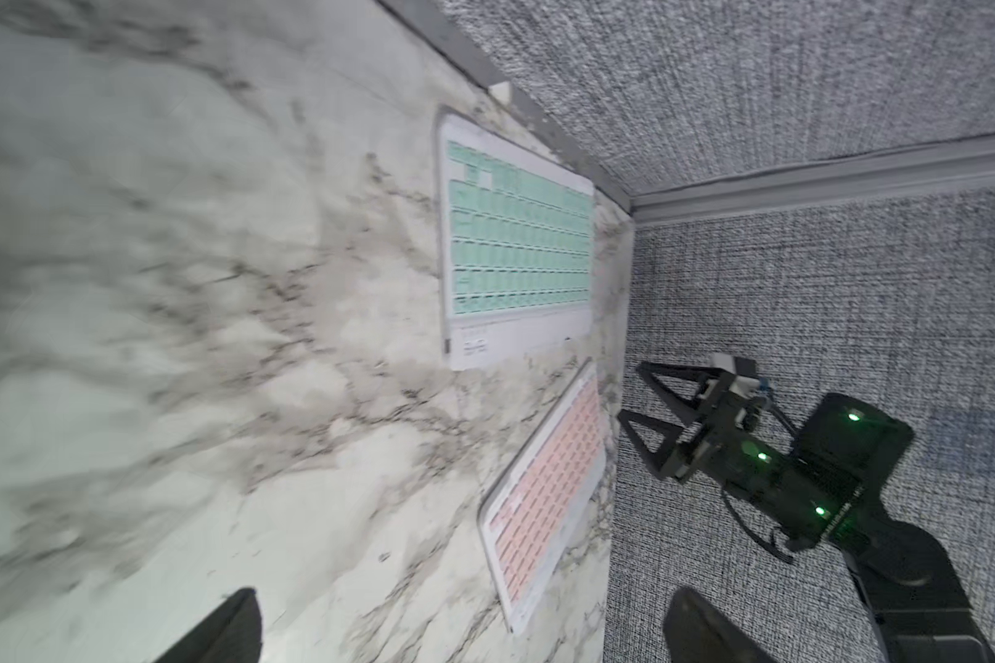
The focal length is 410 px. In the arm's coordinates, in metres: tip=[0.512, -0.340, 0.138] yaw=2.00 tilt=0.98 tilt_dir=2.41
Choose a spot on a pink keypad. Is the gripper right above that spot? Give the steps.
Pink keypad: at (550, 490)
Going straight down, the gripper lands at: (216, 484)
Error right in the image ≈ 0.309 m
Error up in the image ≈ -0.104 m
Image right, in the arm's axes = (cos(yaw), sin(yaw)) = (cos(2.00), sin(2.00)) = (-0.416, 0.909)
Image up, in the arm's axes = (-sin(yaw), cos(yaw)) = (-0.909, -0.416)
Move = error right × image right + error up × image up = 0.309 × (-0.416, 0.909) + (-0.104) × (-0.909, -0.416) = (-0.034, 0.324) m
Target = tip + move = (0.512, -0.340) + (-0.034, 0.324) = (0.478, -0.016) m
Length of the move = √((-0.034)² + 0.324²) = 0.326 m
Lined up (within 0.02 m)? 0.326 ≥ 0.02, so no
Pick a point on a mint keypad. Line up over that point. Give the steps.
Mint keypad: at (518, 254)
Going straight down, the gripper lands at: (216, 484)
Error right in the image ≈ 0.229 m
Error up in the image ≈ 0.105 m
Image right, in the arm's axes = (cos(yaw), sin(yaw)) = (cos(2.00), sin(2.00)) = (-0.416, 0.909)
Image up, in the arm's axes = (-sin(yaw), cos(yaw)) = (-0.909, -0.416)
Move = error right × image right + error up × image up = 0.229 × (-0.416, 0.909) + 0.105 × (-0.909, -0.416) = (-0.191, 0.164) m
Target = tip + move = (0.512, -0.340) + (-0.191, 0.164) = (0.321, -0.176) m
Length of the move = √((-0.191)² + 0.164²) = 0.252 m
Already lined up (within 0.02 m)? 0.252 ≥ 0.02, so no
